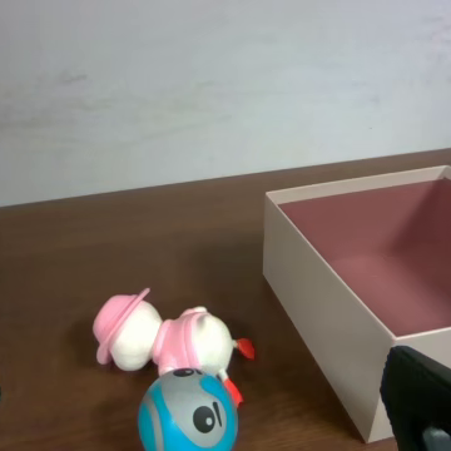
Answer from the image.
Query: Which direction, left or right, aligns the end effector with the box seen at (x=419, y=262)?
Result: Right.
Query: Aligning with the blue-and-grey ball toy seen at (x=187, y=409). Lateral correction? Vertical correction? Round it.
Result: Left: 0 inches, down: 4 inches.
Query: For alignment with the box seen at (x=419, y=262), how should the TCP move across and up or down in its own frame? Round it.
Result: Right: 9 inches, down: 6 inches.
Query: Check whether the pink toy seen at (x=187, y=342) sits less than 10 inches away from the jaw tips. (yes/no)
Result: Yes.
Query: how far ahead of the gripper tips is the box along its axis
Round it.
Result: Roughly 11 inches.
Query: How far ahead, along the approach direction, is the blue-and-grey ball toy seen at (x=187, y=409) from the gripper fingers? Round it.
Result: Roughly 3 inches.
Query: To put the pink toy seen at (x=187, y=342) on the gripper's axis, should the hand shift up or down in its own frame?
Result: Down.
